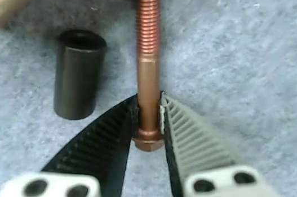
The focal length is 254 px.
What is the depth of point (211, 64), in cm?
11.6
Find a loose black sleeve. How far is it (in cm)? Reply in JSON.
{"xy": [79, 74], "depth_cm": 9.7}
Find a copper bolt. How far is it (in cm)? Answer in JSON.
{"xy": [147, 41], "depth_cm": 10.1}
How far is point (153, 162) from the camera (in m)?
0.147
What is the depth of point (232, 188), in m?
0.070
